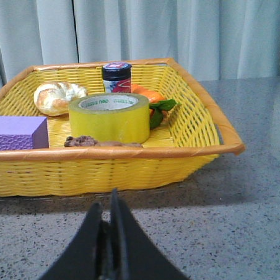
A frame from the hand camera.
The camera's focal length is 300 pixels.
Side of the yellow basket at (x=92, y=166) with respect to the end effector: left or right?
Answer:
left
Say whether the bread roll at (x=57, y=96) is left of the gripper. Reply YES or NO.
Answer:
YES
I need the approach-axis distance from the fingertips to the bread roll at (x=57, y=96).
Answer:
15.6 inches
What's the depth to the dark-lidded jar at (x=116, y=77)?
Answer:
18.9 inches
